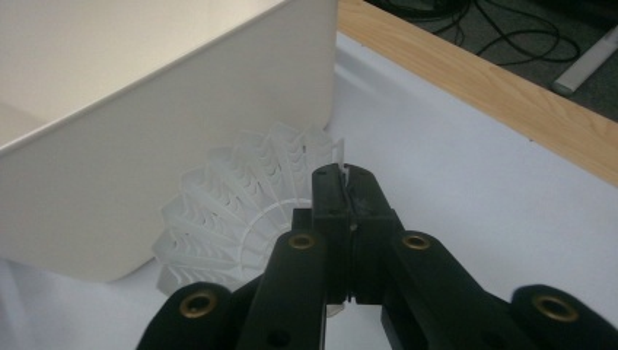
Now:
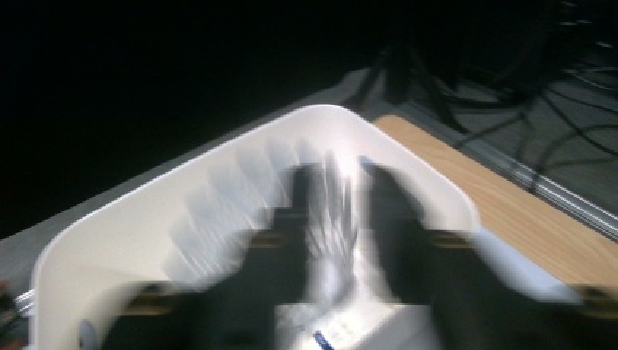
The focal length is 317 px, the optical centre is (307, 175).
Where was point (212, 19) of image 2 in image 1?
out of view
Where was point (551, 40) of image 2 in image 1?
out of view
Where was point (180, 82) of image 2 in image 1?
out of view
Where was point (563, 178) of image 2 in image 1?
hidden
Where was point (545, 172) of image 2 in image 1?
hidden
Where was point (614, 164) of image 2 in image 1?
[530, 64]
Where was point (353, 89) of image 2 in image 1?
out of view
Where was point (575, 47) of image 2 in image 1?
out of view
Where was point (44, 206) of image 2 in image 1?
out of view
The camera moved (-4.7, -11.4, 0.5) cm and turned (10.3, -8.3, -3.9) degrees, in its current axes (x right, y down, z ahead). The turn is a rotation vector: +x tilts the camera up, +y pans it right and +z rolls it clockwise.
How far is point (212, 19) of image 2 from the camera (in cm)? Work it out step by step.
Match in image 1: out of view, so can't triangulate
Depth by eye ≈ 105.2 cm
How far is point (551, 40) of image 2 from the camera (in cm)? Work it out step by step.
Match in image 1: out of view, so can't triangulate
Depth by eye ≈ 131.8 cm
